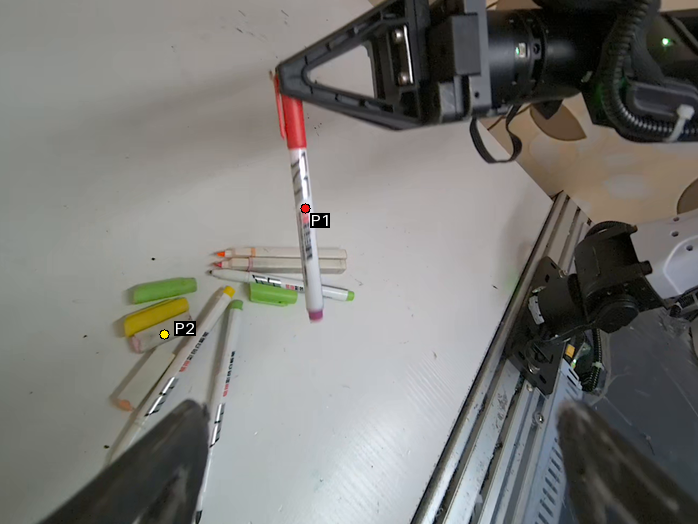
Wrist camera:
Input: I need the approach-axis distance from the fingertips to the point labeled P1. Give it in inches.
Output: Still 4.7 in.
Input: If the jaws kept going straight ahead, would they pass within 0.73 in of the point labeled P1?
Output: no
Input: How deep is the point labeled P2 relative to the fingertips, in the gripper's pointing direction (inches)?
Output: 5.4 in from the fingertips.
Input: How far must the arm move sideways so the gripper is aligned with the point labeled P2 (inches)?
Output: Looks like 6.2 in left.
